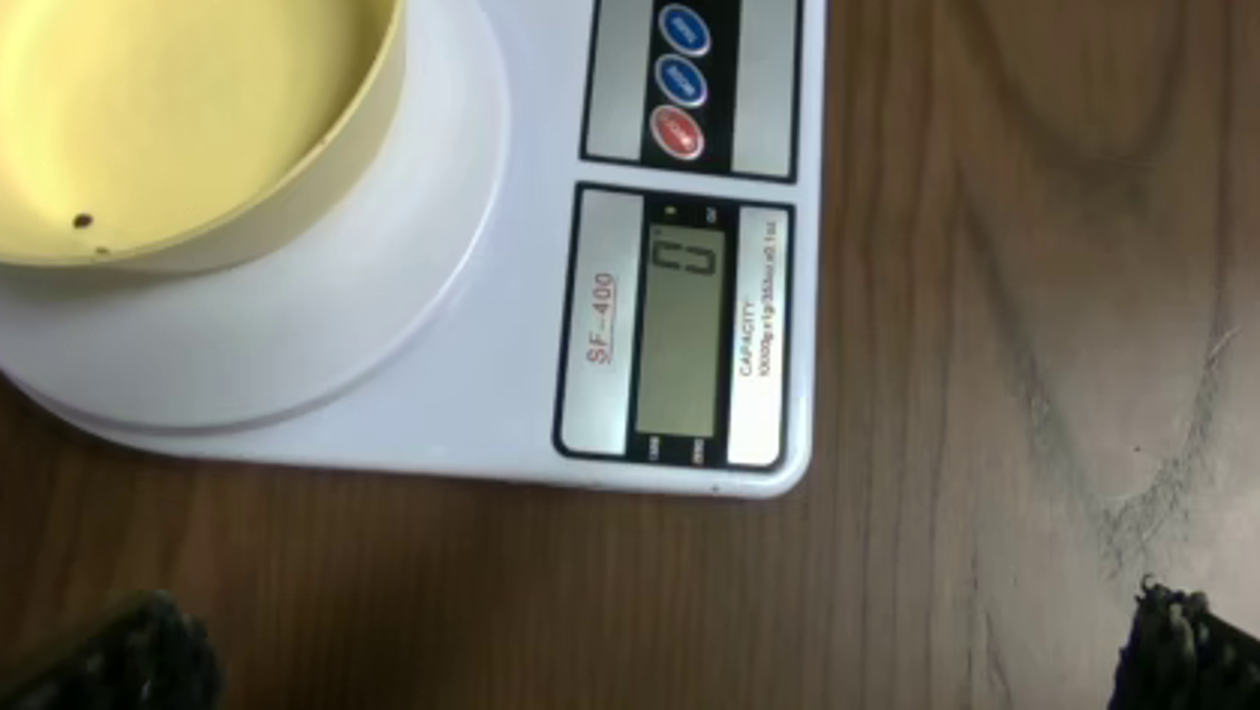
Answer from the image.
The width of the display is 1.9 centimetres.
